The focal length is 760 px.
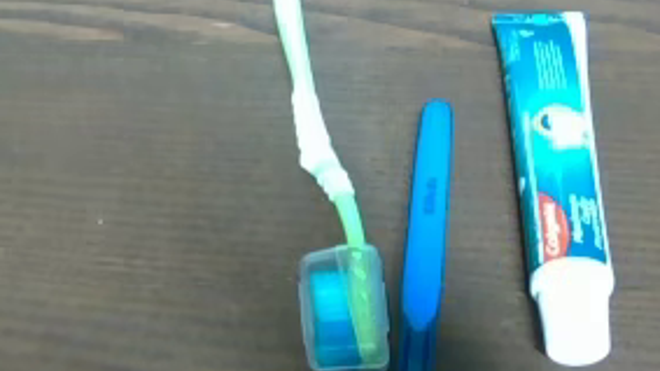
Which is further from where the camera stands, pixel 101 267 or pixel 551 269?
pixel 101 267

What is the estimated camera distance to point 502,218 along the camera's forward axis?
24.0 cm

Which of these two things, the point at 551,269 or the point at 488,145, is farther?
the point at 488,145

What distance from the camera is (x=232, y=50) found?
0.288 meters

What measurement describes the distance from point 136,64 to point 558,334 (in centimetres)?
17.7

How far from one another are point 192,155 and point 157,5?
0.081 metres

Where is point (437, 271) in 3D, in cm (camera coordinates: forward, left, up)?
(21.7, -3.0, -2.5)

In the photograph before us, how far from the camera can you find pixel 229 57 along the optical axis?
28.6 cm

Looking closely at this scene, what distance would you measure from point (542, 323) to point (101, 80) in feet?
0.575

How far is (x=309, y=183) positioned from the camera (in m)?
0.249

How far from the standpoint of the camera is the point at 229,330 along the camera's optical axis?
215mm

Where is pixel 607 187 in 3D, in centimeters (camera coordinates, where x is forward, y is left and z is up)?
(24.8, -8.8, -0.1)

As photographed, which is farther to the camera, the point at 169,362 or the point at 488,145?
the point at 488,145

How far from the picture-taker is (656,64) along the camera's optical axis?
0.283 meters

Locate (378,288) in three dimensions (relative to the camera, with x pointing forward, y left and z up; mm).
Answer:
(213, -13, -29)

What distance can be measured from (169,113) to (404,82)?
0.084 meters

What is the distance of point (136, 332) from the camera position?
21.4cm

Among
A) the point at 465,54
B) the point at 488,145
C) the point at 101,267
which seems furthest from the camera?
the point at 465,54

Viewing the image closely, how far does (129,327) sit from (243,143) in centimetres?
7.7

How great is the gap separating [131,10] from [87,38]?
22 millimetres

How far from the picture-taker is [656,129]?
0.862 feet

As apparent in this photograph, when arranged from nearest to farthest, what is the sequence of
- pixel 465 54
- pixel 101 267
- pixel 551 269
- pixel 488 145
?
1. pixel 551 269
2. pixel 101 267
3. pixel 488 145
4. pixel 465 54

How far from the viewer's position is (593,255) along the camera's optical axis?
0.207 metres
